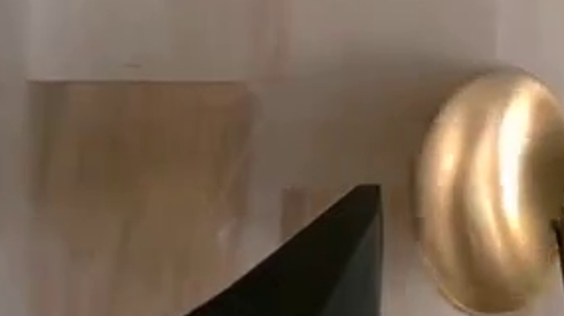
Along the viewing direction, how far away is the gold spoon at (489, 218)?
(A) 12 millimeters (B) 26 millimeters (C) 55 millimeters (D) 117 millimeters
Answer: D
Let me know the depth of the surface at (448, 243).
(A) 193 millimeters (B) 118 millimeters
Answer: B
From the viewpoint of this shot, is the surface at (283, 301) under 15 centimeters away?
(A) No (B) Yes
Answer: B
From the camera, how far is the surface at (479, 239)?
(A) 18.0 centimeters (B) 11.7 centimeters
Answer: B
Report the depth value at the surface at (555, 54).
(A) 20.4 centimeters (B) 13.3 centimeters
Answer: B
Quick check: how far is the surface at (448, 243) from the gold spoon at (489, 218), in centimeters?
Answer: 0.9 centimeters
